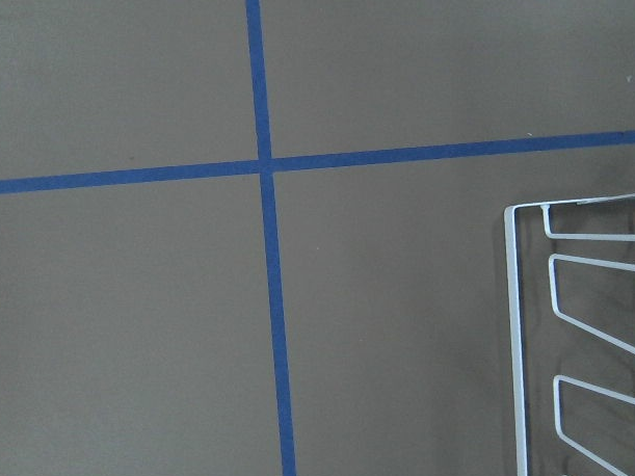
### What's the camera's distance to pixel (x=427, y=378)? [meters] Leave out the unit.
0.365

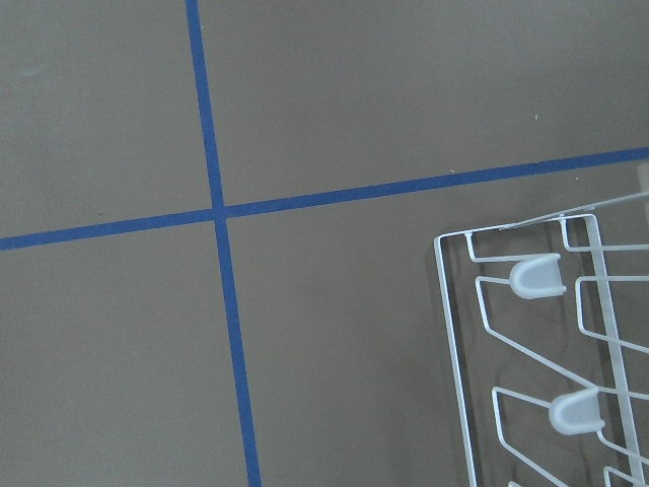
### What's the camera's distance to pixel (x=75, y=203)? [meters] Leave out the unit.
0.399

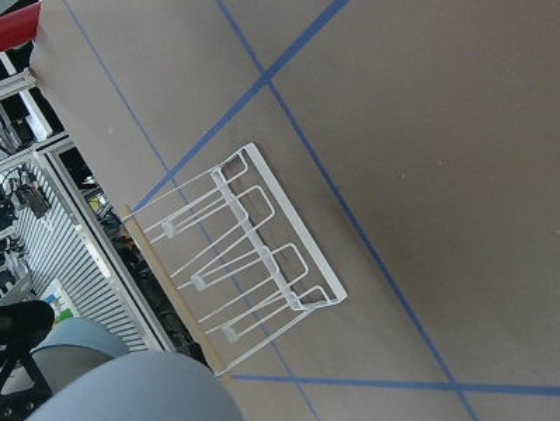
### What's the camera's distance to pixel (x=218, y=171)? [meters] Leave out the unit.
0.919

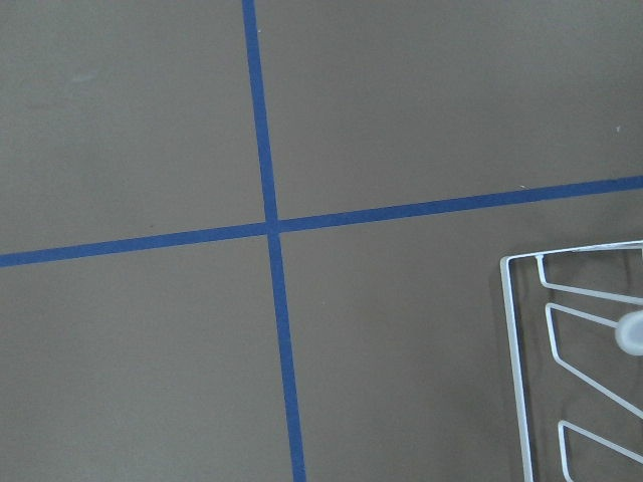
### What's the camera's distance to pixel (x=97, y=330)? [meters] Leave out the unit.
0.379

